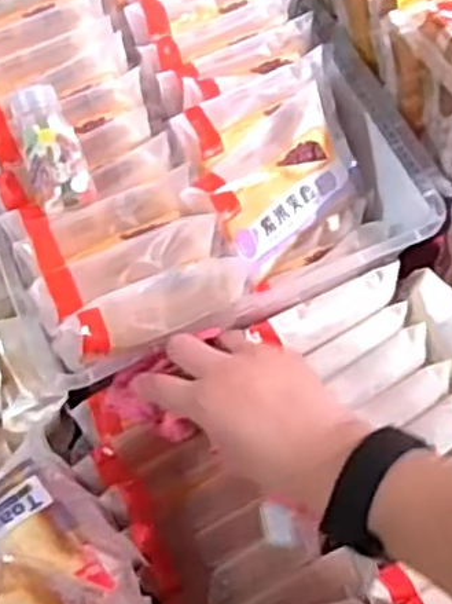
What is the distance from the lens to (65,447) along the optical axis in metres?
0.631

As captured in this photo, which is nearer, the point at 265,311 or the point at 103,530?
the point at 103,530

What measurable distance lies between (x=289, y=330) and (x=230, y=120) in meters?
0.155

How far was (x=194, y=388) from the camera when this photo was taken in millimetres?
523

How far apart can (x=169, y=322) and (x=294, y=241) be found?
0.454 ft

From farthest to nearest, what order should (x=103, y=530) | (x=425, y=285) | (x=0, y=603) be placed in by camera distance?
(x=425, y=285) > (x=103, y=530) > (x=0, y=603)

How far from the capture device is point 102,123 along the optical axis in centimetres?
60.3

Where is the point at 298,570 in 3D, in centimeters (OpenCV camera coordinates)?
(4.5, 16.5, 56.1)

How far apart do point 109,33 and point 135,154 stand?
105mm

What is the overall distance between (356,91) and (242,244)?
0.524 ft

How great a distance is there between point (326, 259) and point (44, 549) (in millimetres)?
281

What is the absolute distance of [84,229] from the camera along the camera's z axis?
56.5 centimetres

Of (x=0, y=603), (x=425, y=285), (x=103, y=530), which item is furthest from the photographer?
(x=425, y=285)

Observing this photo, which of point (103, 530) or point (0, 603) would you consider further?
point (103, 530)

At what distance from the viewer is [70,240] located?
563mm

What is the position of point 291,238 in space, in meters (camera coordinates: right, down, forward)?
(0.048, -0.047, 0.630)

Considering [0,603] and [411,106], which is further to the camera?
[411,106]

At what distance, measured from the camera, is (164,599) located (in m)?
0.567

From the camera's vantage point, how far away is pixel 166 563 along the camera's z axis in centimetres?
57.3

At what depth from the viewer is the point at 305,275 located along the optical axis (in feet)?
2.059

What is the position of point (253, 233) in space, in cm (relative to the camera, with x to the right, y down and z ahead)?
(1.9, -4.9, 60.1)

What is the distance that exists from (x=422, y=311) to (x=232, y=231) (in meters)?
0.149

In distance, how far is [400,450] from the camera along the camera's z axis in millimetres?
466
